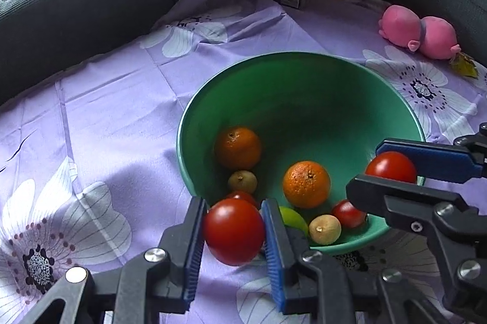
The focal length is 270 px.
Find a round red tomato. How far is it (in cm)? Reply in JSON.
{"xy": [393, 166], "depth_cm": 10.5}
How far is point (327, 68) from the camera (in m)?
0.260
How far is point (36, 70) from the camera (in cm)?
41.5
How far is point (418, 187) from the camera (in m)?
0.085
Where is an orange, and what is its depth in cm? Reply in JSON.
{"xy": [306, 179], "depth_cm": 21.4}
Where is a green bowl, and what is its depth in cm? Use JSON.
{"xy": [323, 109], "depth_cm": 28.4}
